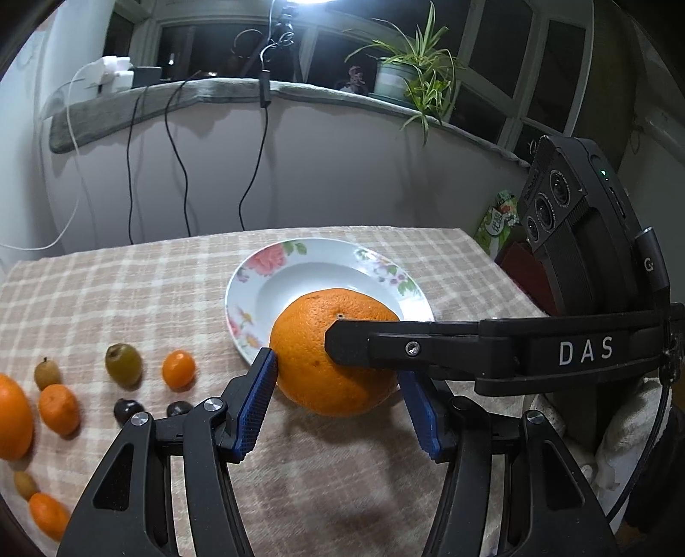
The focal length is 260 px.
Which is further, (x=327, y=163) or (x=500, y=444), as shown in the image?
(x=327, y=163)

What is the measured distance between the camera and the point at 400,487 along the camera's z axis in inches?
5.32

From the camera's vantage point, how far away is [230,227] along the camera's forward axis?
0.491 meters

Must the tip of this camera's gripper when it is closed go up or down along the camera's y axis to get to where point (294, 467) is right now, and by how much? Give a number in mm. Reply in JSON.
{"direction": "down", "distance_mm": 81}

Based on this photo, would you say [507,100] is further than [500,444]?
Yes

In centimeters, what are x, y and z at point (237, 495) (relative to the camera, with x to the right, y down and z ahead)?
(-6.1, 12.7, 11.3)

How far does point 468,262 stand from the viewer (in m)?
0.388

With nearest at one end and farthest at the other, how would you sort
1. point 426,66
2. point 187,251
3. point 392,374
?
point 392,374 < point 187,251 < point 426,66

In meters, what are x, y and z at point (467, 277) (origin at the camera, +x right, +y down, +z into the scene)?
(0.191, -0.012, 0.353)

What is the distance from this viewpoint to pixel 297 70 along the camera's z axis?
0.872 m

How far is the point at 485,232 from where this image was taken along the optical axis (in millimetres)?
774

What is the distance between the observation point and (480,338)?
0.061 metres

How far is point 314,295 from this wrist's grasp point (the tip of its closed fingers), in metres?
0.032

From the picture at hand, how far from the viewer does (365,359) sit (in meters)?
0.097

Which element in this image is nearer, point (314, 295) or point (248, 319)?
point (314, 295)

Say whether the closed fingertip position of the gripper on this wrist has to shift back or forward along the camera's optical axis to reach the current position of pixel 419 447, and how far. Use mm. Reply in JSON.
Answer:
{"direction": "forward", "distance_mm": 29}

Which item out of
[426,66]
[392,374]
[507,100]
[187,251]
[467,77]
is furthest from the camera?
[507,100]

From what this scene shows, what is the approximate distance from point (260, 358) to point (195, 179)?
422mm

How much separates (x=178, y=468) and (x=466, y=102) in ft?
6.172

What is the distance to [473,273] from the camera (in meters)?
0.366

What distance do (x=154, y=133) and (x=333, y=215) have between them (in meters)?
0.409

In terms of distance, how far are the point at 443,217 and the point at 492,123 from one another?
139.6cm

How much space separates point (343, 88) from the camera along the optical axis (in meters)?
0.861

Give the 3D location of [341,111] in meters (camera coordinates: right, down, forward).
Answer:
(0.008, -0.320, 0.411)

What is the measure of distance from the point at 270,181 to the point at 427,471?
0.495 metres

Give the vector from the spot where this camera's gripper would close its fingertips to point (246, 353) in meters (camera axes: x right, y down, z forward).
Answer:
(-0.059, 0.010, 0.030)

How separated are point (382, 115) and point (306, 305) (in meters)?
0.477
